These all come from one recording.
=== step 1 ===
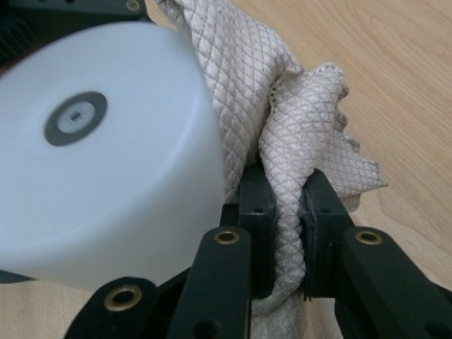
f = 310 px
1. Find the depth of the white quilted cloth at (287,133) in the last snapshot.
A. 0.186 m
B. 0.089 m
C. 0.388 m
B. 0.089 m
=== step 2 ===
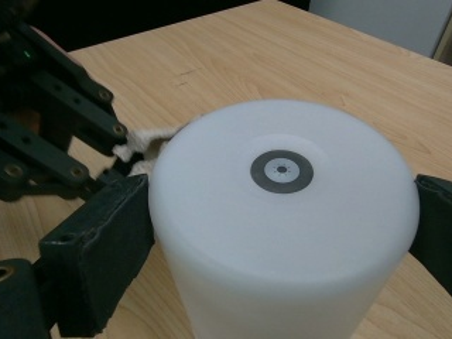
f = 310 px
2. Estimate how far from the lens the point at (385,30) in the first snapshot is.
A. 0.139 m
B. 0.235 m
B. 0.235 m
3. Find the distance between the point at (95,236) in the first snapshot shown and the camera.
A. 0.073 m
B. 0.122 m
A. 0.073 m
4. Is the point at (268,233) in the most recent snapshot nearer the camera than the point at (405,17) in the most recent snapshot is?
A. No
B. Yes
B. Yes
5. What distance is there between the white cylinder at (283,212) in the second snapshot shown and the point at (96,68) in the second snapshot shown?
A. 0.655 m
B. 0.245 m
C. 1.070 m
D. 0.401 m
D. 0.401 m
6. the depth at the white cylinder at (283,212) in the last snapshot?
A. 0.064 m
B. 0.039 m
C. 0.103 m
A. 0.064 m
